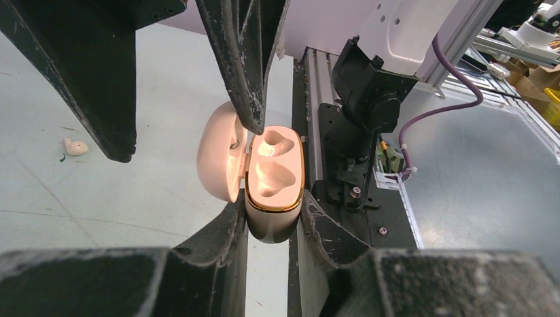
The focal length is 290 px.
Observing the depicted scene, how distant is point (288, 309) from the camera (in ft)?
0.85

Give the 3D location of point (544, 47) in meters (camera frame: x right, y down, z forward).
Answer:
(0.921, -0.384, 1.005)

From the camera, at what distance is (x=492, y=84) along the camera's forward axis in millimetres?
778

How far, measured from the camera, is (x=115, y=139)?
138 mm

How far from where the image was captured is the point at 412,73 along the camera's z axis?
297mm

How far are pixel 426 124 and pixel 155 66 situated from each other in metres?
0.48

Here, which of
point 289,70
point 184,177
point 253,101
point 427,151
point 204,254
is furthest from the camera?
point 289,70

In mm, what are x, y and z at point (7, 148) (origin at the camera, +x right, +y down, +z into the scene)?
(-282, -10, 302)

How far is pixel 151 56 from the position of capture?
0.48 meters

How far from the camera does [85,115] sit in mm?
126

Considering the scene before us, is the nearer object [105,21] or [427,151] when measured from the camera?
[105,21]

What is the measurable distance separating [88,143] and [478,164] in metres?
0.58

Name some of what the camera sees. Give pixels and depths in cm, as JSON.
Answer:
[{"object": "open beige-pink charging case", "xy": [276, 179], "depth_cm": 11.1}]

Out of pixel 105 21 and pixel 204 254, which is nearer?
pixel 204 254

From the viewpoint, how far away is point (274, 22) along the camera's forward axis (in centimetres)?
13.1

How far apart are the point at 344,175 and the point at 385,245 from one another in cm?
9.5

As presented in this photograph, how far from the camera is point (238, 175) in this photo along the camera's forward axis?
0.11 m
